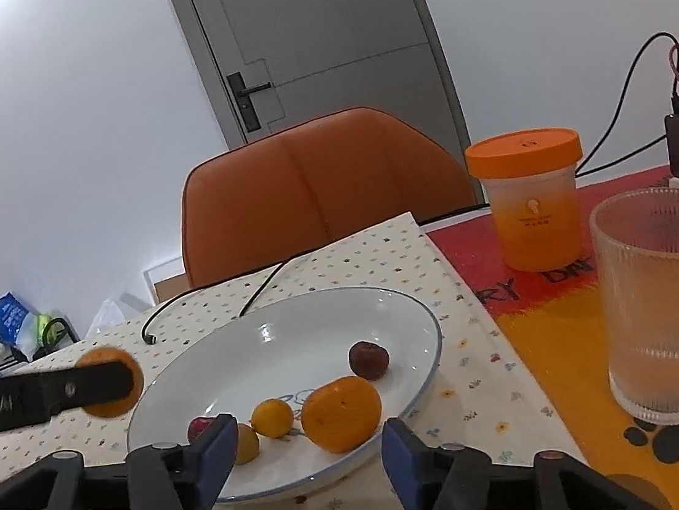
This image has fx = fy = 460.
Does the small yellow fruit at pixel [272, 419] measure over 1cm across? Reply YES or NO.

YES.

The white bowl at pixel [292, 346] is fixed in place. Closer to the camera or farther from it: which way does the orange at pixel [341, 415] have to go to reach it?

Farther.

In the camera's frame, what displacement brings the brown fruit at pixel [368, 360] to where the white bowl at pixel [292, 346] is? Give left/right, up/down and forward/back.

Left 5.0cm, up 0.5cm, forward 6.9cm.

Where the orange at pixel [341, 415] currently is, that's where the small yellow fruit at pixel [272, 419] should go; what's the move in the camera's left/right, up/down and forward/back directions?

Right 3.9cm, up 1.1cm, back 3.9cm.

